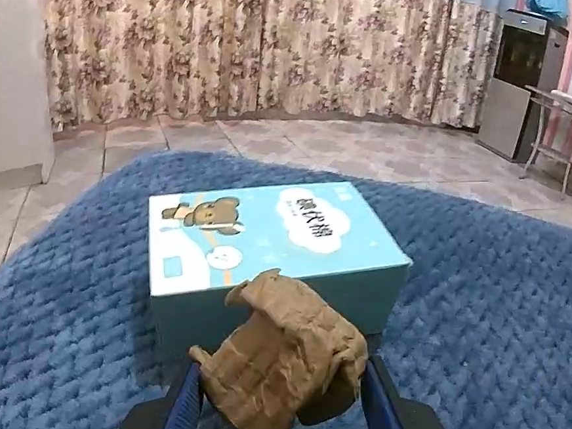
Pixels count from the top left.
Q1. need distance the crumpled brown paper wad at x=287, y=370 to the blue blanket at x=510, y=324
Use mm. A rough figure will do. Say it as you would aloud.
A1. One hundred sixty-two millimetres

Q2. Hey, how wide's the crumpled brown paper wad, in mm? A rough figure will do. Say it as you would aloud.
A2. Forty millimetres

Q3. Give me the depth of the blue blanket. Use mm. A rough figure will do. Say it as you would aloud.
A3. Two hundred four millimetres

